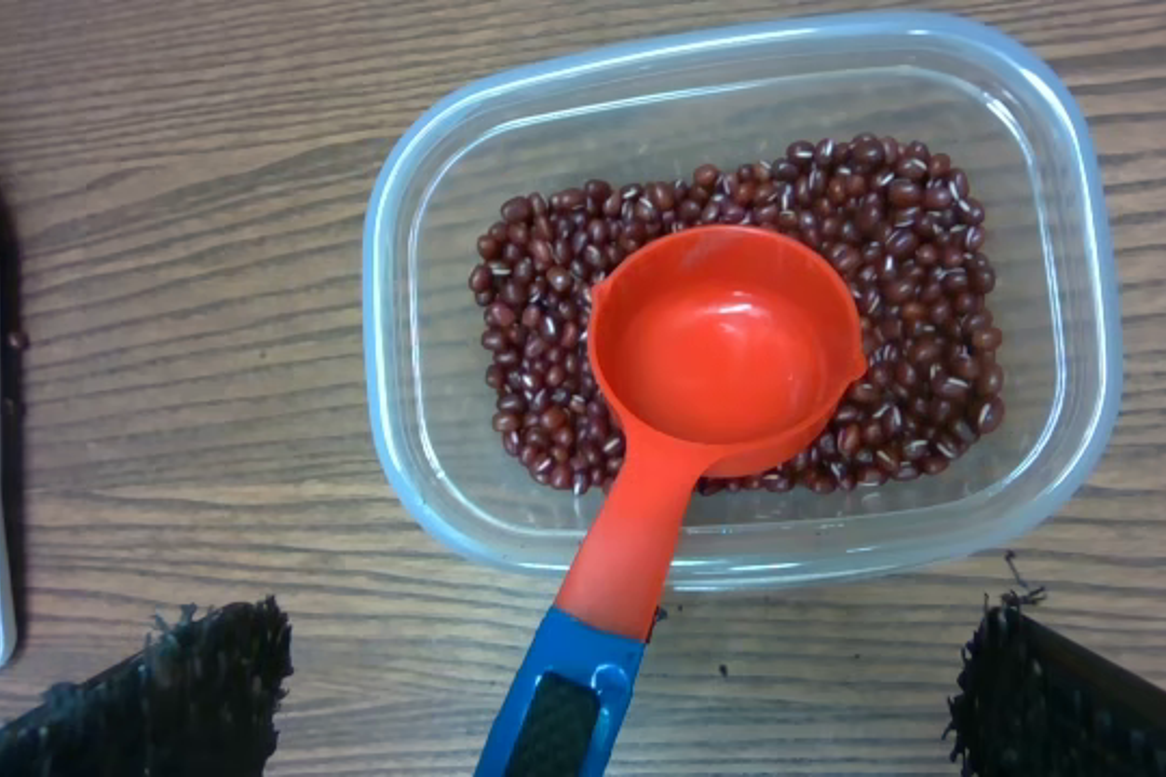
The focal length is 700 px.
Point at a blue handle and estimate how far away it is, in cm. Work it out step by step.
Position in the image: (579, 670)
Endpoints: (511, 689), (617, 731)
Span in the image = sqrt((617 - 511)^2 + (731 - 689)^2) = 114 px
Real span: about 2.2 cm
Depth = focal length * real span / span in the image = 700 * 2.2 / 114 = 13.5 cm
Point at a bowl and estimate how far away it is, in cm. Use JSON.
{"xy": [627, 111], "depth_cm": 16.4}
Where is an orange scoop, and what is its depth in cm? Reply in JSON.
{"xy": [722, 335], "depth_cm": 18.4}
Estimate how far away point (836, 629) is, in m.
0.210
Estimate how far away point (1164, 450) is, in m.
0.198
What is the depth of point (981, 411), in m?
0.164
